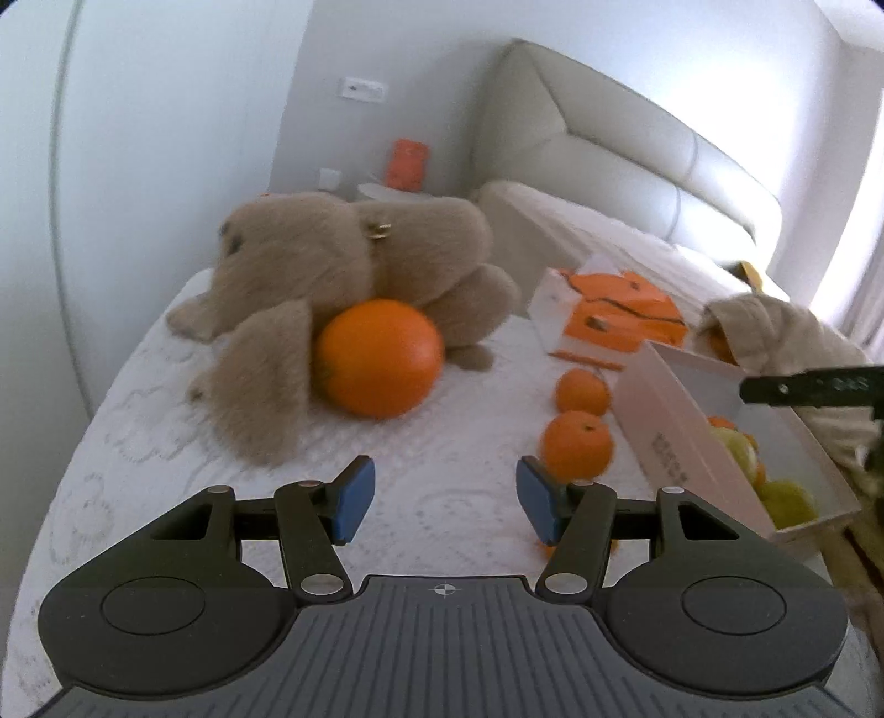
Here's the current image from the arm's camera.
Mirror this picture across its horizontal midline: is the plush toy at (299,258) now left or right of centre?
left
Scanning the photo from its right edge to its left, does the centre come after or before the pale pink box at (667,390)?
after
